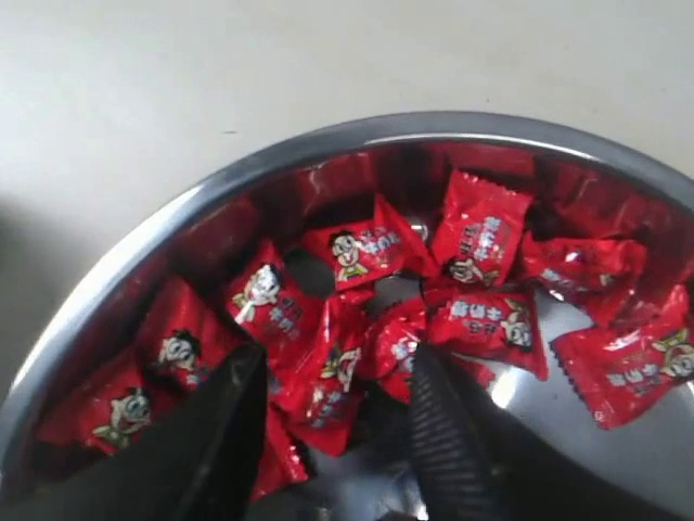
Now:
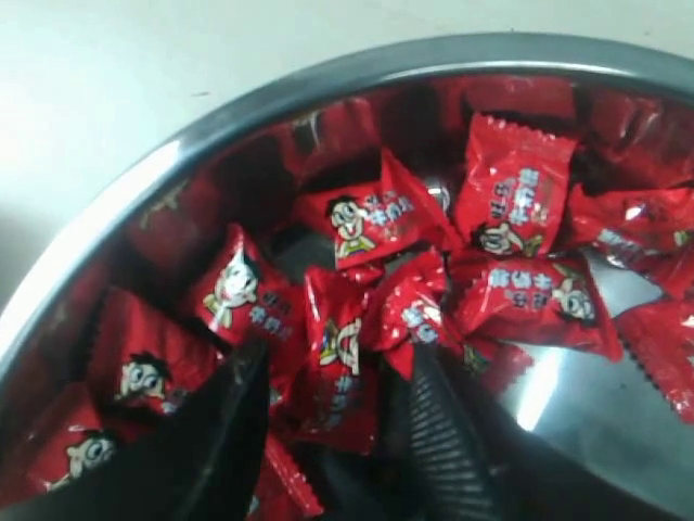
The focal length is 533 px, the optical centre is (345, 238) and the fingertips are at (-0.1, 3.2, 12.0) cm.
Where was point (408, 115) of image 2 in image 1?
[400, 167]
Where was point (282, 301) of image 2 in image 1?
[296, 306]
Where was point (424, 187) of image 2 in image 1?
[408, 223]
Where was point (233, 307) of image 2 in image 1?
[257, 306]
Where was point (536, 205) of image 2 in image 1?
[495, 246]
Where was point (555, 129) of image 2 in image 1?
[516, 187]
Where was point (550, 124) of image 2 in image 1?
[512, 182]
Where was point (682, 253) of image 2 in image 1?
[609, 291]
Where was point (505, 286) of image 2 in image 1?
[464, 315]
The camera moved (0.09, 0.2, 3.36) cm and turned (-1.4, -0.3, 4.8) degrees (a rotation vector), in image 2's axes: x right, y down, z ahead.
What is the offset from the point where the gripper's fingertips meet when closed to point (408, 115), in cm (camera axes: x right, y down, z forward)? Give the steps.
In image 1: (400, 167)
Lens distortion: small
With the camera's turn undone = (400, 167) rotated by (1.4, 0.3, -4.8) degrees = (396, 149)
Shift in y = 149 - 115 = 34 px
Pixels from centre = 149 - 238 = -89 px
Depth = (focal length * move down - pixels from centre * move ahead) / shift = (533 * 0.2 - (-89) * 3.36) / 34 = (106.6 - (-299.04)) / 34 = 405.64 / 34 = 11.9 cm
Right of the camera = (x - centre x) * depth / focal length = (408 - 345) * 11.9 / 533 = 1.4 cm
Down from the camera = (y - centre y) * depth / focal length = (115 - 238) * 11.9 / 533 = -2.7 cm
From the fingertips = (right, down, depth) - fingertips = (1.4, -2.7, 11.9) - (-0.1, 3.2, 12.0) = (1.5, -5.9, -0.1) cm
If I closed now, would that point be between the fingertips? no
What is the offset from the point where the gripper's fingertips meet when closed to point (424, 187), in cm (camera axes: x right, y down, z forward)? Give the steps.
In image 1: (408, 223)
Lens distortion: small
With the camera's turn undone = (408, 223) rotated by (1.4, 0.3, -4.8) degrees = (409, 205)
Shift in y = 205 - 187 = 18 px
Pixels from centre = 205 - 238 = -33 px
Depth = (focal length * move down - pixels from centre * move ahead) / shift = (533 * 0.2 - (-33) * 3.36) / 18 = (106.6 - (-110.88)) / 18 = 217.48 / 18 = 12.1 cm
Right of the camera = (x - centre x) * depth / focal length = (424 - 345) * 12.1 / 533 = 1.8 cm
Down from the camera = (y - centre y) * depth / focal length = (187 - 238) * 12.1 / 533 = -1.2 cm
From the fingertips = (right, down, depth) - fingertips = (1.8, -1.2, 12.1) - (-0.1, 3.2, 12.0) = (1.9, -4.4, 0.1) cm
If I closed now, would that point be between the fingertips? no
